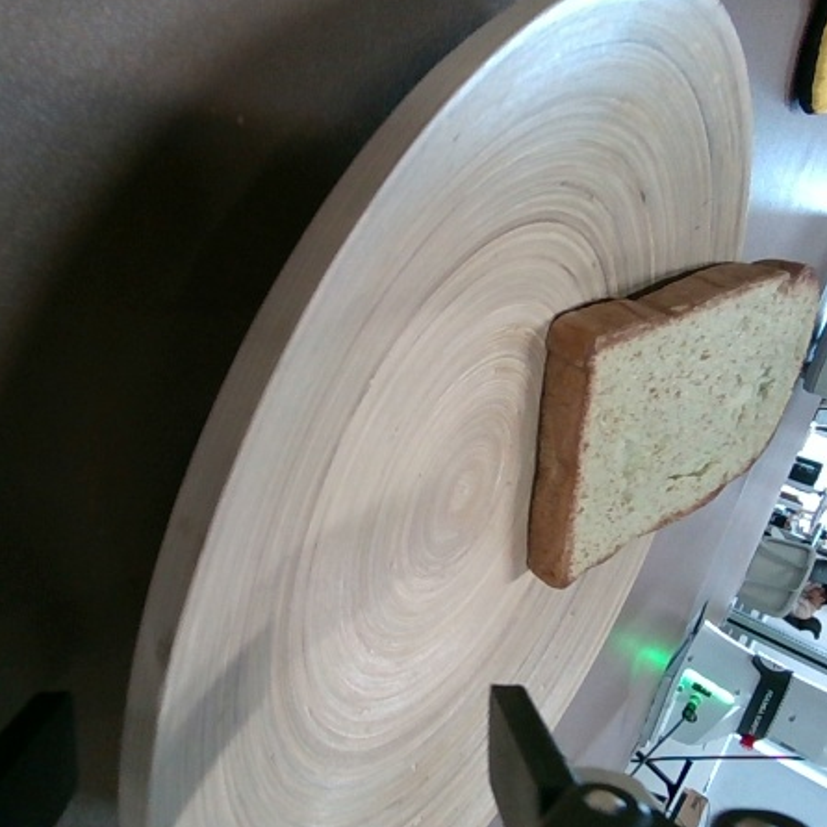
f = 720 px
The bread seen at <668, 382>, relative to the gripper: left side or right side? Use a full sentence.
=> Compared with the jaws, the bread seen at <668, 382> is off to the right.
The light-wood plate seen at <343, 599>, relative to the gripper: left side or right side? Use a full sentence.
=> Compared with the jaws, the light-wood plate seen at <343, 599> is off to the right.
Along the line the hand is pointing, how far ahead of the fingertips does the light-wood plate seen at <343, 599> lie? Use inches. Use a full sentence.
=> The axial distance from the jaws to the light-wood plate seen at <343, 599> is 1.6 inches.
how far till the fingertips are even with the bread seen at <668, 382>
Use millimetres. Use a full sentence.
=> The forward distance from the fingertips along the tool axis to the bread seen at <668, 382> is 106 millimetres.
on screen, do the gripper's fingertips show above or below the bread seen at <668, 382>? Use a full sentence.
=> In the image, the gripper's fingertips are below the bread seen at <668, 382>.
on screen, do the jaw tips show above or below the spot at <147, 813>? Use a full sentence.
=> In the picture, the jaw tips are above the spot at <147, 813>.
